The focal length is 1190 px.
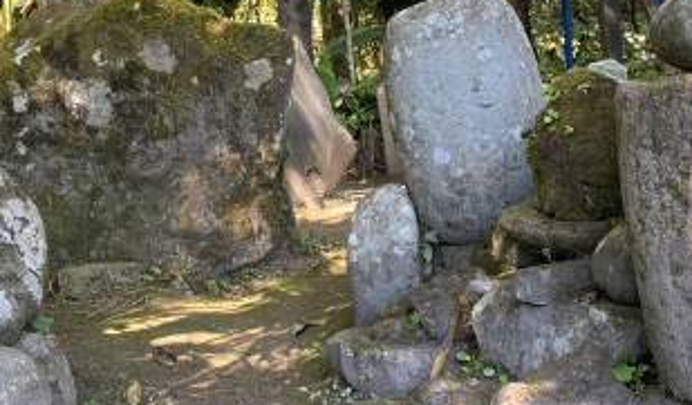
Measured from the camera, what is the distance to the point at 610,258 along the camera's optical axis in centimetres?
399

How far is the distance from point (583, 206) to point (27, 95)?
125 inches

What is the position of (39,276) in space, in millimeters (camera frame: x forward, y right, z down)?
(4268, -1111, 268)

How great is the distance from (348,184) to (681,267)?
6306mm

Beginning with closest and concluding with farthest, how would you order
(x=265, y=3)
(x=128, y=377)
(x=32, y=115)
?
(x=128, y=377)
(x=32, y=115)
(x=265, y=3)

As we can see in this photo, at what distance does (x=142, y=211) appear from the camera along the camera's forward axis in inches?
249

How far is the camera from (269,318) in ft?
18.2

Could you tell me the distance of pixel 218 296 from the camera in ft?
19.8

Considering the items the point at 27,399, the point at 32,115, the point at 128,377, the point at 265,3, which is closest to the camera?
the point at 27,399

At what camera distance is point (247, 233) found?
21.1ft

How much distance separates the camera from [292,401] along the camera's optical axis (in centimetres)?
448

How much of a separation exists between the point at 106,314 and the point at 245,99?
1.43 metres

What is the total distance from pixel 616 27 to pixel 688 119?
22.0 feet

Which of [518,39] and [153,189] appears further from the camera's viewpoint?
[153,189]

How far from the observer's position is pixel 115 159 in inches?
248

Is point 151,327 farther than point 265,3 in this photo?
No

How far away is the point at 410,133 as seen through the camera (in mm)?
4978

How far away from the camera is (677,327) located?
3481 mm

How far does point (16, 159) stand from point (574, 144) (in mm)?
3150

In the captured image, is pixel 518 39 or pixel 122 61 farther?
pixel 122 61

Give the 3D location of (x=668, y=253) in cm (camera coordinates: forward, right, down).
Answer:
(347, 91, 14)

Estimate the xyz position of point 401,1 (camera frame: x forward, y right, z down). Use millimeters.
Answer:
(12495, 583, -2120)

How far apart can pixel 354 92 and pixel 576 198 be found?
6.48 meters
